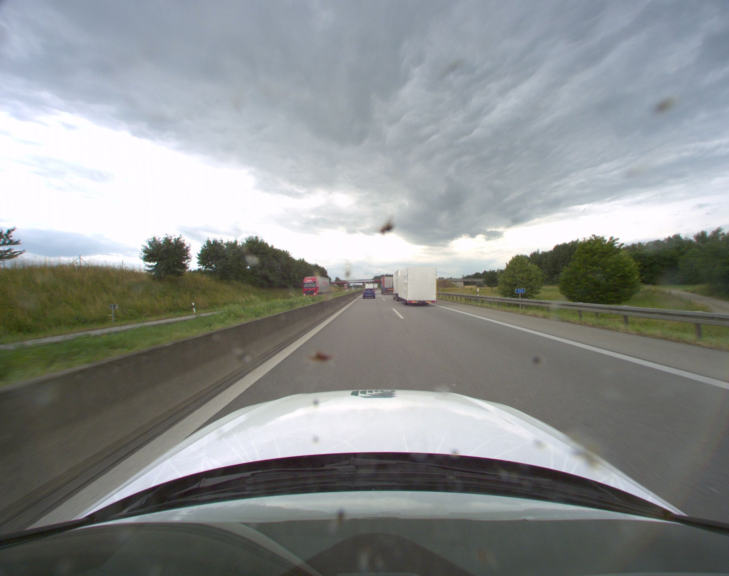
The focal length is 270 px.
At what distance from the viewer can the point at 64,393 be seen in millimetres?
2407

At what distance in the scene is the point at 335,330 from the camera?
9766mm

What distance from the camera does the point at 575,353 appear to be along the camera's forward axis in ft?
19.5

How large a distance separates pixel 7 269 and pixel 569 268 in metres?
43.3

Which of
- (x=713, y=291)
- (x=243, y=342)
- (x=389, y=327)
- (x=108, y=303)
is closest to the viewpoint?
(x=243, y=342)

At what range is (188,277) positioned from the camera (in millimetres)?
36954

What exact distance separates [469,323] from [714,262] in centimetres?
4862

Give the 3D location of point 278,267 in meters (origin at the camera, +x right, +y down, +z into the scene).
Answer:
(-21.35, -4.46, 64.10)

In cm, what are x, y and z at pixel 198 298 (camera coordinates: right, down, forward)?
(-2012, 145, 3198)

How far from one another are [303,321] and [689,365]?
994 cm

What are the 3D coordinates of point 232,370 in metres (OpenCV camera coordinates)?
(-2.42, 1.46, 4.80)

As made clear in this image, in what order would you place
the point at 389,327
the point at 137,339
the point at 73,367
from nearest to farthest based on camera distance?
the point at 73,367, the point at 137,339, the point at 389,327

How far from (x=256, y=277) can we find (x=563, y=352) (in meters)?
55.2

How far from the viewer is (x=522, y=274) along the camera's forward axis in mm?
35347

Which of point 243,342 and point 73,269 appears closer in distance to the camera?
point 243,342

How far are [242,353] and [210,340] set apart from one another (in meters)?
0.95

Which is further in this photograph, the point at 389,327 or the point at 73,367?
the point at 389,327

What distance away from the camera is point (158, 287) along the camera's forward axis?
29.5 meters

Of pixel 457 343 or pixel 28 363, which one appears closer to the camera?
pixel 28 363

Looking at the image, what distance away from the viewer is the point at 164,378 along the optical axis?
11.4ft

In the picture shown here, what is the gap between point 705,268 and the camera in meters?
37.4

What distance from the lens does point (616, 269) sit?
21.8 metres

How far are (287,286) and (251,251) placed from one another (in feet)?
59.2
